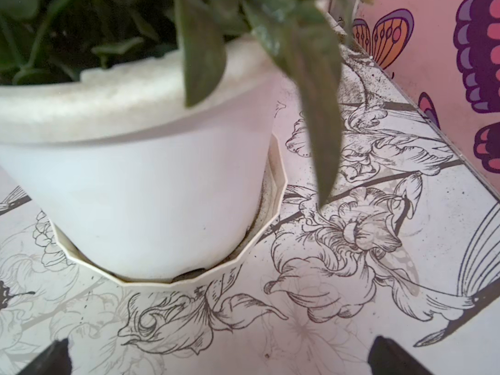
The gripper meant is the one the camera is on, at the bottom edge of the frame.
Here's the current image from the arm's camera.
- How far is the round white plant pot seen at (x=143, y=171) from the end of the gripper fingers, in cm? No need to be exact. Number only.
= 6
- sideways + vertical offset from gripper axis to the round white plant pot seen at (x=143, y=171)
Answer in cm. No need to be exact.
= 3 to the left and 5 up
